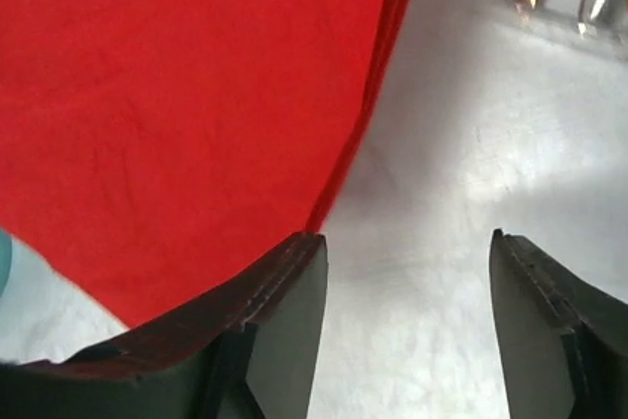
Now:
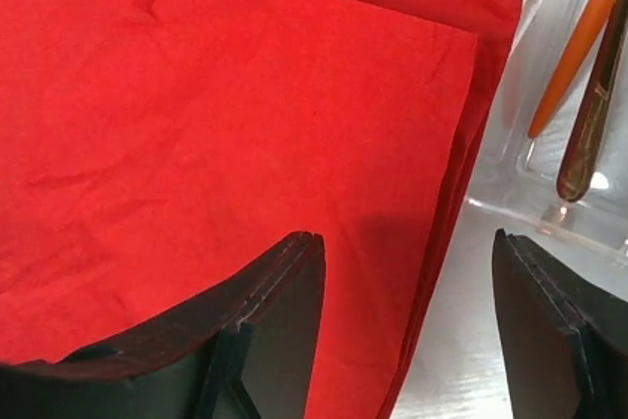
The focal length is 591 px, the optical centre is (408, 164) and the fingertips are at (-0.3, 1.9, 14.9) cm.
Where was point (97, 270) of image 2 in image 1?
[114, 83]
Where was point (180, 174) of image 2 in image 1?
out of view
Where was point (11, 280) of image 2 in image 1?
[38, 99]
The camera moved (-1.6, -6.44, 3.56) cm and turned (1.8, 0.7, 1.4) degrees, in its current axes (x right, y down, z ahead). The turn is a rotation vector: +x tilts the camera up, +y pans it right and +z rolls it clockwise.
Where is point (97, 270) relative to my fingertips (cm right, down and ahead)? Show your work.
Match in image 1: (114, 83)
Lens distortion: small
Without the rotation = (114, 83) rotated by (-1.8, -0.7, -1.4) degrees = (104, 109)
Shift in y = 109 - 270 = -161 px
Pixels from centre = 109 - 164 = -55 px
Depth = (focal length · move down - pixels from centre · move ahead) / shift = (591 · (-6.44) - (-55) · 3.56) / (-161) = (-3806.04 - (-195.8)) / (-161) = -3610.24 / (-161) = 22.4 cm
Right of the camera = (x - centre x) · depth / focal length = (97 - 408) · 22.4 / 591 = -11.8 cm
Down from the camera = (y - centre y) · depth / focal length = (270 - 164) · 22.4 / 591 = 4.0 cm
Offset = (right, down, depth) - fingertips = (-11.8, 4.0, 22.4) - (-0.3, 1.9, 14.9) = (-11.5, 2.1, 7.5) cm
Between the fingers? no
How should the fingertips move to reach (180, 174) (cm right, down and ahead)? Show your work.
Match in image 1: out of view, so can't triangulate
Depth ≈ 20.1 cm
Right of the camera = (x - centre x) · depth / focal length = (180 - 408) · 20.1 / 591 = -7.8 cm
Down from the camera = (y - centre y) · depth / focal length = (174 - 164) · 20.1 / 591 = 0.3 cm
Offset = (right, down, depth) - fingertips = (-7.8, 0.3, 20.1) - (-0.3, 1.9, 14.9) = (-7.5, -1.6, 5.2) cm
Between the fingers? no
